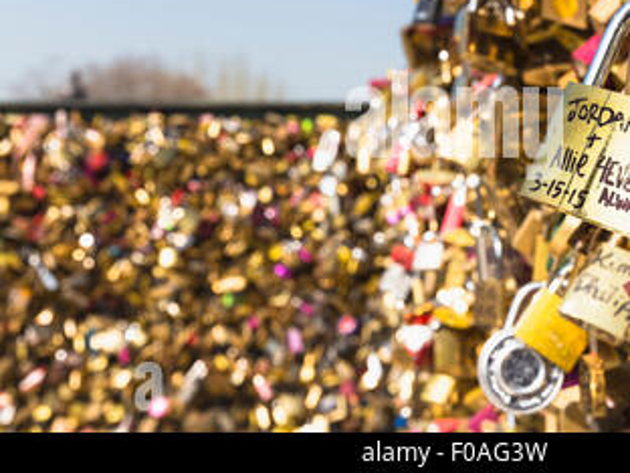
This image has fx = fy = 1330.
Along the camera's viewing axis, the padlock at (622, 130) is forty-six centimetres out.
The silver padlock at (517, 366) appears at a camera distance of sixty-two centimetres.
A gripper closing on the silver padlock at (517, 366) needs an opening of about four centimetres.
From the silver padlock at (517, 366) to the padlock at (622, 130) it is nineteen centimetres.
